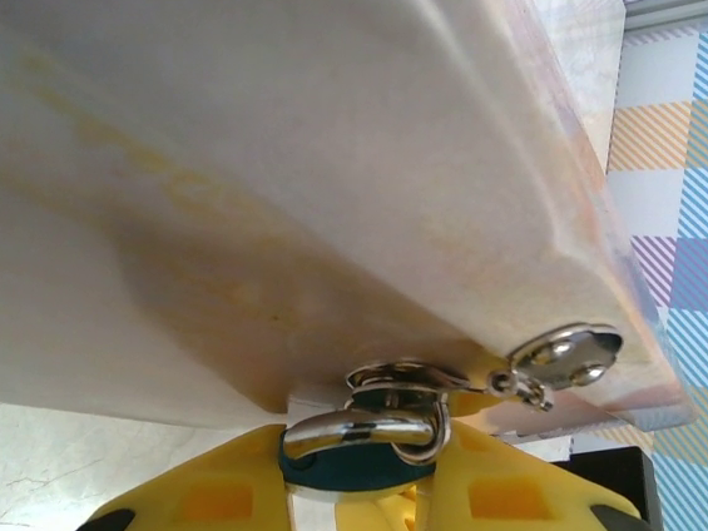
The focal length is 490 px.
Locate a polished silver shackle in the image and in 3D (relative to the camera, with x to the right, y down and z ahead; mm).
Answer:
(366, 428), at (2, 23, 68)

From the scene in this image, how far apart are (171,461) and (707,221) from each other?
651 mm

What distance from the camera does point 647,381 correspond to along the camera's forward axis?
3.29 inches

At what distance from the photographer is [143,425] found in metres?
0.170

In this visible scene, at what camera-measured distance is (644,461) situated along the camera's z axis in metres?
0.155

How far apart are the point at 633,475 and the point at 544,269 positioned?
0.137m

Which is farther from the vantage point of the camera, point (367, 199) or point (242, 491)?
point (242, 491)

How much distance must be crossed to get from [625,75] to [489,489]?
75.4 cm

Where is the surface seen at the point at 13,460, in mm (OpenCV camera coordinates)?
(-99, 56, 141)

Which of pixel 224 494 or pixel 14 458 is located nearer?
pixel 224 494

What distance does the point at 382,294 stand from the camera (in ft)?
0.188

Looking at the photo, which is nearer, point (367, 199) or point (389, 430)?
point (367, 199)

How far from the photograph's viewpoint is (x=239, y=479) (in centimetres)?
7.0

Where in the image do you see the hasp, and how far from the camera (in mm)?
[567, 355], 62 mm

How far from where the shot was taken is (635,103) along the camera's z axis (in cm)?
65.4

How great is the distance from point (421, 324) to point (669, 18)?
2.473ft

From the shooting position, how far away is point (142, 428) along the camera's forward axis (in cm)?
17.0

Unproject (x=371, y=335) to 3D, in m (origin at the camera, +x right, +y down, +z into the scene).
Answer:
(0.002, 0.009, 0.066)

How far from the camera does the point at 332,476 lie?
7.0 centimetres
